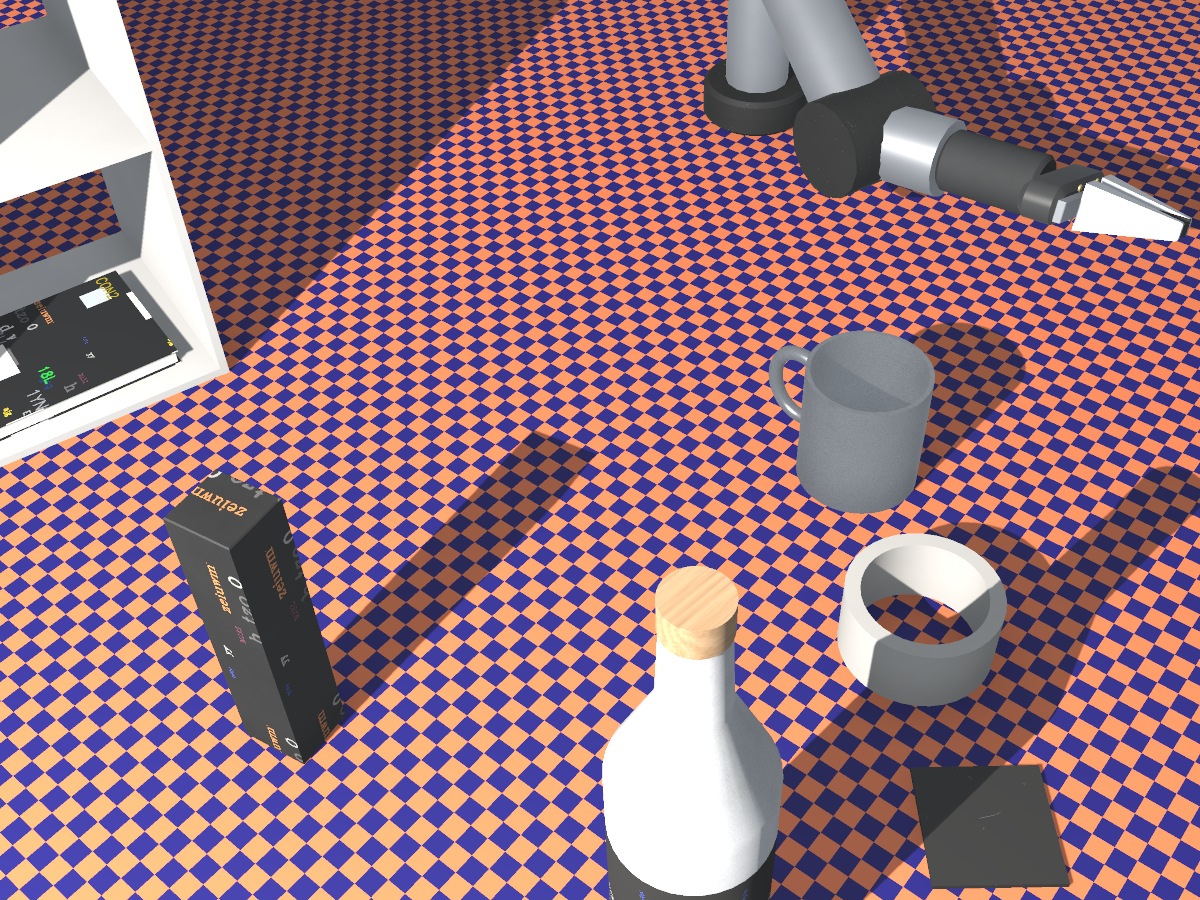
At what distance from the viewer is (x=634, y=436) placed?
976 mm

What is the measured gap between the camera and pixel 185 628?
0.866 m

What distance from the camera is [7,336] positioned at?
3.456ft

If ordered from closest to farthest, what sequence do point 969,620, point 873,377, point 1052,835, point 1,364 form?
point 1052,835 < point 969,620 < point 873,377 < point 1,364

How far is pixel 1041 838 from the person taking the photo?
2.421 ft

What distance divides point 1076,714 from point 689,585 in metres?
0.410

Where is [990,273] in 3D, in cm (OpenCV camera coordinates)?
(31.7, -14.3, 109.6)

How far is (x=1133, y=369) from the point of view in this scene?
1009mm

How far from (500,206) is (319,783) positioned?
1.903 ft

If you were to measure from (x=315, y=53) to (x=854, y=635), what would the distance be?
905 mm

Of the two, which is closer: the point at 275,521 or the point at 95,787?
the point at 275,521

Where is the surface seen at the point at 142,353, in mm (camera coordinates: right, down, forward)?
(-350, -74, 1033)

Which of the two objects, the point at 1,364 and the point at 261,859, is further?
the point at 1,364

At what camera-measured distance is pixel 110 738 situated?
0.809m

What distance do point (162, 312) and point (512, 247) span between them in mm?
291

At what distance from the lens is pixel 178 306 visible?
1080 millimetres

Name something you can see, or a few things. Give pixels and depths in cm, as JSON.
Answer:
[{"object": "bottle", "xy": [692, 762], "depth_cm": 52.4}]

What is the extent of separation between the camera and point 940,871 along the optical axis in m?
0.726
